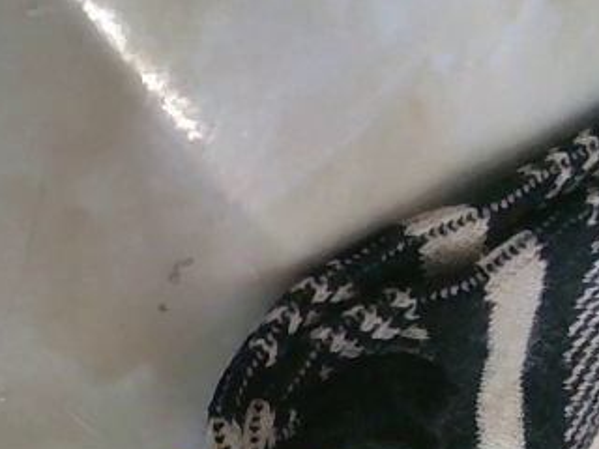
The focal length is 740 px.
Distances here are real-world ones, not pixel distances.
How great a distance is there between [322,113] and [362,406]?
44 mm

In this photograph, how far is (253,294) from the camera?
0.096m

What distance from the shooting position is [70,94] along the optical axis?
6.6 centimetres

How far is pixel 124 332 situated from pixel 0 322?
16 mm

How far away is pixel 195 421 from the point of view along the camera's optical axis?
0.107m

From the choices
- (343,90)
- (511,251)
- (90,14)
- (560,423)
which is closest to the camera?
(90,14)

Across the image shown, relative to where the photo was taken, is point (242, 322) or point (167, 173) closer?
point (167, 173)

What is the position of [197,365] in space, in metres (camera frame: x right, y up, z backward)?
(-0.014, -0.019, -0.099)

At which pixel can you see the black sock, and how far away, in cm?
(562, 311), 11.9 cm

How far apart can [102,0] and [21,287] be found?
3.2 cm

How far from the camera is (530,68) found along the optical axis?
98mm

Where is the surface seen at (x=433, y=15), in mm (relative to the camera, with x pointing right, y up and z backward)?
(15, 23, -84)

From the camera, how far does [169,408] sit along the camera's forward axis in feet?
0.335

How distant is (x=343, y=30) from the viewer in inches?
3.08

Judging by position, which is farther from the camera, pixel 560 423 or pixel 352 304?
pixel 560 423

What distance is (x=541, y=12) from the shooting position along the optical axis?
0.304ft

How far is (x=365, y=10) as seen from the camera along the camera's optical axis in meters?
0.078
